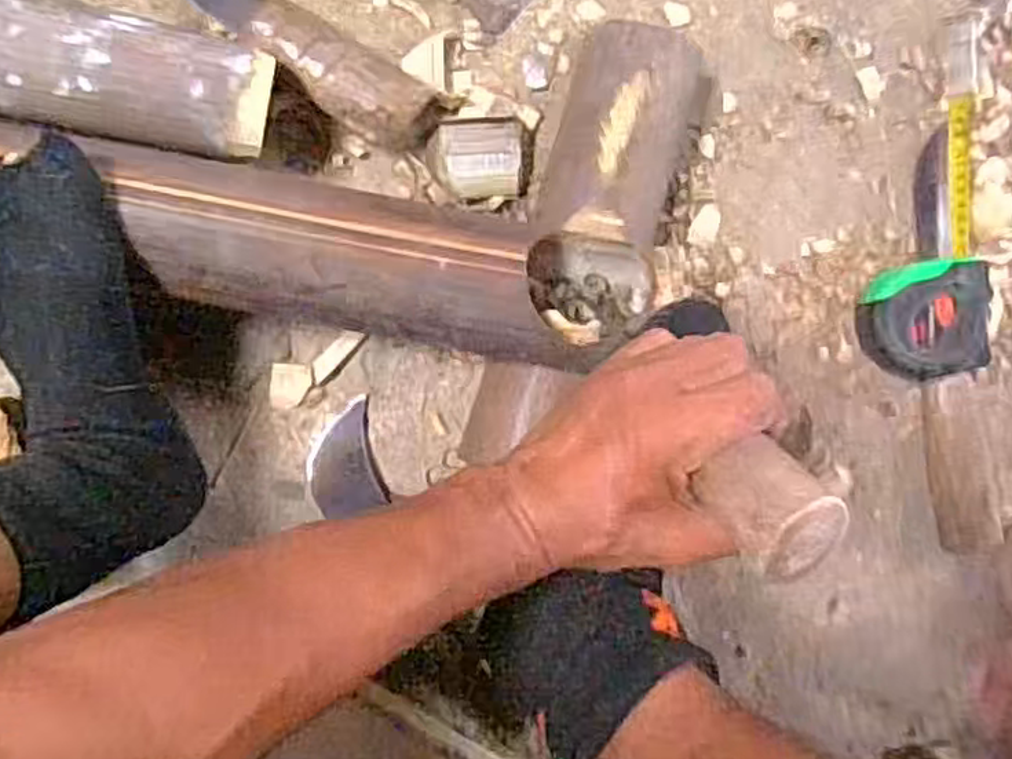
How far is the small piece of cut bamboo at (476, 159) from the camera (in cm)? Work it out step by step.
Opposite edges: (425, 156), (526, 156)
Real span ~ 6.6 cm
Span in pixels = 526 - 425 = 101 px
Focal length ~ 890 px
Depth = focal length * real span / span in pixels = 890 * 6.6 / 101 = 58.2 cm
